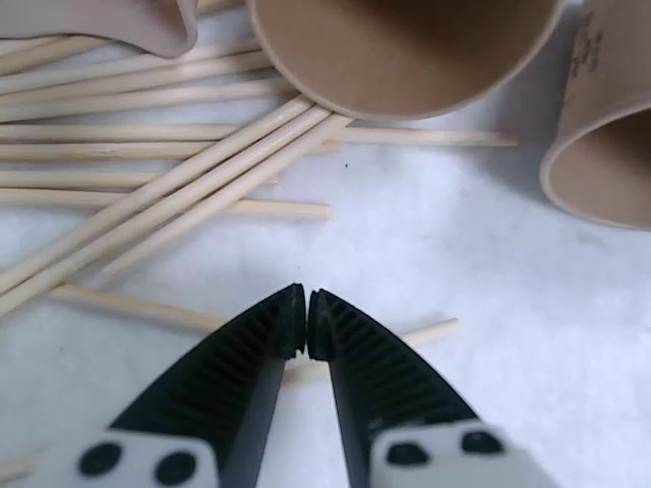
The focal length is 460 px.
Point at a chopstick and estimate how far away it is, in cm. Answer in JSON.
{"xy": [170, 97], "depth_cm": 15.4}
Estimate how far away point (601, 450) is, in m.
0.142
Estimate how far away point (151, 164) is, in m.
0.152
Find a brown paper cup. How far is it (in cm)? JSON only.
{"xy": [369, 58], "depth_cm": 14.8}
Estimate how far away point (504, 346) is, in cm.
14.7
